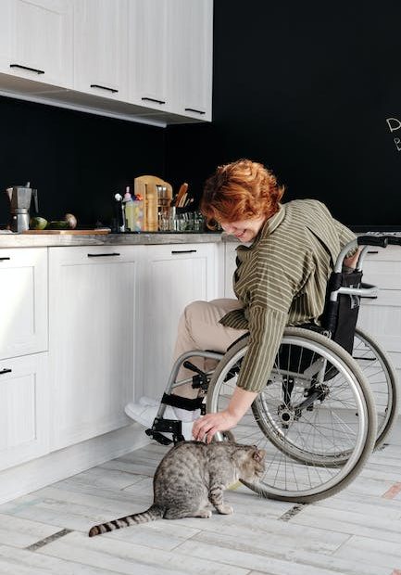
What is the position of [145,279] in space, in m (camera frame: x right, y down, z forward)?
(-0.22, -0.03, 3.41)

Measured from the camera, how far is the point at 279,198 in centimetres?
280

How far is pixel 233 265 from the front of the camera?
4.04 meters

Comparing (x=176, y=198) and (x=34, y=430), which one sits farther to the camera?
(x=176, y=198)

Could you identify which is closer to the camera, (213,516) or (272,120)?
(213,516)

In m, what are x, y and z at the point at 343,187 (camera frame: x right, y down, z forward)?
(0.74, -0.52, 4.37)

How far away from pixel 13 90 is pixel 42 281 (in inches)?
48.8

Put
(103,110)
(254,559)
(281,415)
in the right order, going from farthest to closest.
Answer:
(103,110), (281,415), (254,559)

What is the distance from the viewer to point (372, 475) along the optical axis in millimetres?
3111

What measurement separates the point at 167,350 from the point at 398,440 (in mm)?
1068

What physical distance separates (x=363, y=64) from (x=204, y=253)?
1.32 meters

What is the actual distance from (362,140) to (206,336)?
182 centimetres

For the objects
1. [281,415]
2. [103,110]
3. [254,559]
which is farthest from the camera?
[103,110]

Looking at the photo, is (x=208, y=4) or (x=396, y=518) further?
(x=208, y=4)

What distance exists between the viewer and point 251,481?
8.95 ft

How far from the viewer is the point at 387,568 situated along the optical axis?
228cm

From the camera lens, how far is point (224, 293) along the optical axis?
13.4 feet

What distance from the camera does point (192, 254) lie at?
3.78m

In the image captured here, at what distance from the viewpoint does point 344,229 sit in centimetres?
296

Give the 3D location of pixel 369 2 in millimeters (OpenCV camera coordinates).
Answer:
(849, -1427, 4223)

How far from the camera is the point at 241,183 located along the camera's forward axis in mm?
2703

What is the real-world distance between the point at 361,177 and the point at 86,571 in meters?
2.70

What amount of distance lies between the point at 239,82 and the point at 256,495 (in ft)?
8.23
